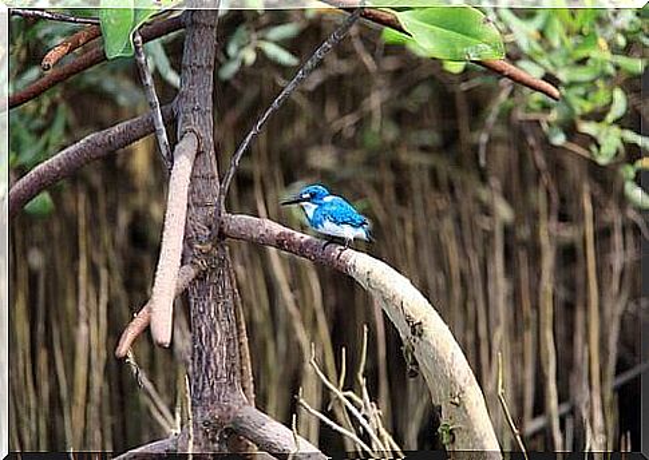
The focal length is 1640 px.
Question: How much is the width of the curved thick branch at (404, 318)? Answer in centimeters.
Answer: 6 centimeters

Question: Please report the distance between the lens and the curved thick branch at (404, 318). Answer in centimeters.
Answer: 234 centimeters

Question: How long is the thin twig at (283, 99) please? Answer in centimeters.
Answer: 36 centimeters

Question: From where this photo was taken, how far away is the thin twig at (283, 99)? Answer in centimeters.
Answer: 239 centimeters

